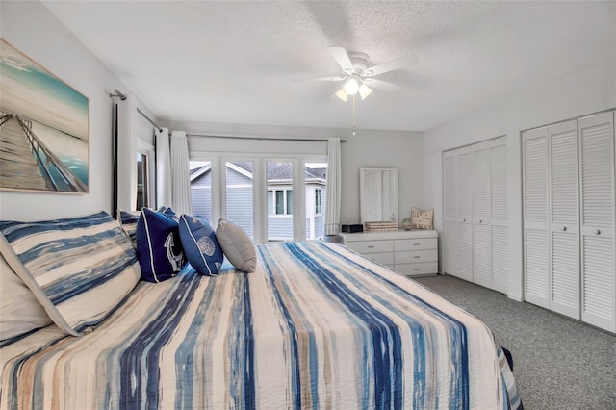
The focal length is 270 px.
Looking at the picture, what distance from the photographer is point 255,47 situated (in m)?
2.05

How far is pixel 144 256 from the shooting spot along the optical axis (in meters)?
1.61

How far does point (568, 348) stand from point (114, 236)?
331 cm

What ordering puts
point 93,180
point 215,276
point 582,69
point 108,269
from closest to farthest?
point 108,269 < point 215,276 < point 93,180 < point 582,69

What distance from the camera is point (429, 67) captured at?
2.39 meters

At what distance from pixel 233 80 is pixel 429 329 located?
257 centimetres

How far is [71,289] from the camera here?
1028mm

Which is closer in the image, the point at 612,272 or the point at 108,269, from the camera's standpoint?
the point at 108,269

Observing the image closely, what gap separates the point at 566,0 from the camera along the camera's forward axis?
1.60 metres

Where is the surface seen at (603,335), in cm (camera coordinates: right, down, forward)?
(250, 110, 232)

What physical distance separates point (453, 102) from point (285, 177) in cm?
247

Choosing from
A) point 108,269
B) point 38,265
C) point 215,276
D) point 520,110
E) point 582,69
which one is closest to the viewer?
point 38,265

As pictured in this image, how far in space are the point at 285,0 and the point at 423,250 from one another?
12.5ft

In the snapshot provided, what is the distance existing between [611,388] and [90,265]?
3002 millimetres

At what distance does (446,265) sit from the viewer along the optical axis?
4.31 m

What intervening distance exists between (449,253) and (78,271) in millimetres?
4446

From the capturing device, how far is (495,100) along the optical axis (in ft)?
10.7

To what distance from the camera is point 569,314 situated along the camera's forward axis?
2658 mm

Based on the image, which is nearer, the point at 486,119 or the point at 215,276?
the point at 215,276

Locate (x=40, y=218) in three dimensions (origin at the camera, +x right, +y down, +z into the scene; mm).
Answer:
(-1468, 77, 1510)

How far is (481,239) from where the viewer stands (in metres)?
3.68

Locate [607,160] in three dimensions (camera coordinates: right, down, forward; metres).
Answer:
(2.59, -0.39, 2.37)

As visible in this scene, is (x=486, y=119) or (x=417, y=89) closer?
(x=417, y=89)
